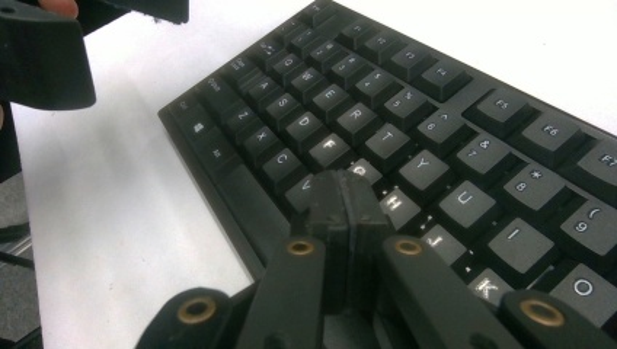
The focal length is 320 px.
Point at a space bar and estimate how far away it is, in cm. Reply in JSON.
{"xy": [259, 218], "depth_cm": 12.6}
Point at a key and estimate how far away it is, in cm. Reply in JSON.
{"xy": [389, 147], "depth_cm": 12.4}
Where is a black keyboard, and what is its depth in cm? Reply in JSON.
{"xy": [489, 170], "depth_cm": 10.9}
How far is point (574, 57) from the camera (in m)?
0.152
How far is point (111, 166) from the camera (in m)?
0.192
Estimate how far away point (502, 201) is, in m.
0.105
